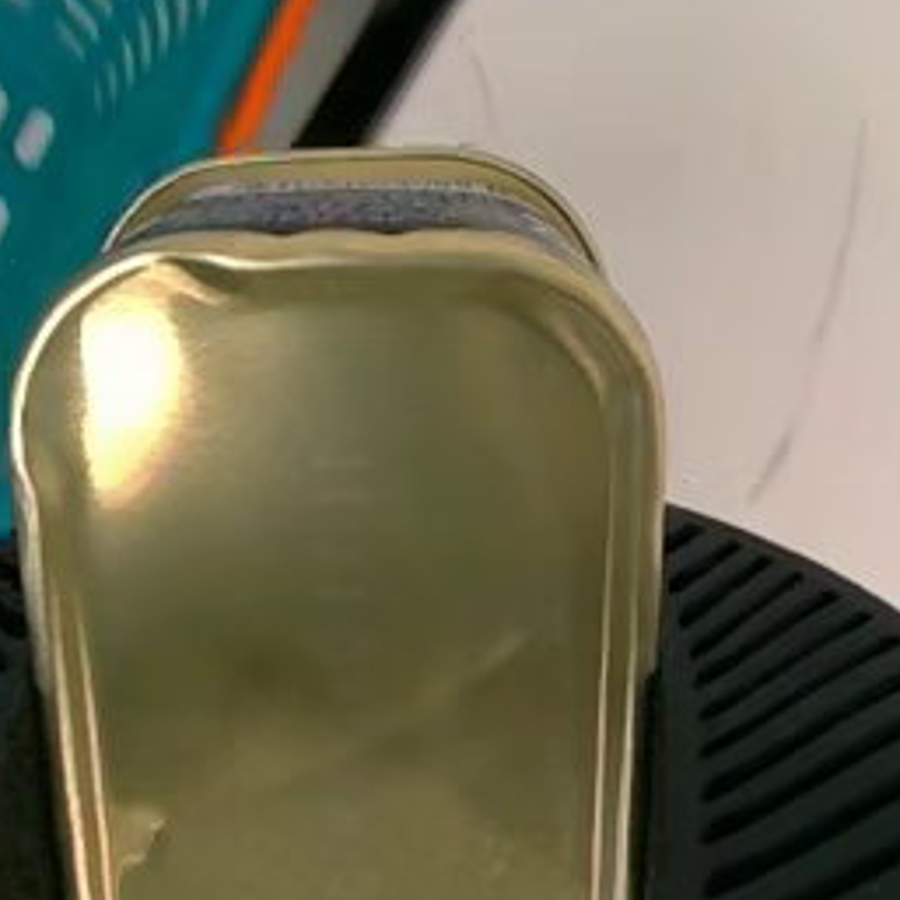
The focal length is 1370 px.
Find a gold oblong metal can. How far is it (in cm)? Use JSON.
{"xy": [337, 782], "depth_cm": 10.9}
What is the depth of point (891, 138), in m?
0.363
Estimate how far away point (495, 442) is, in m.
0.100
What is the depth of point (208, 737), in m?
0.107
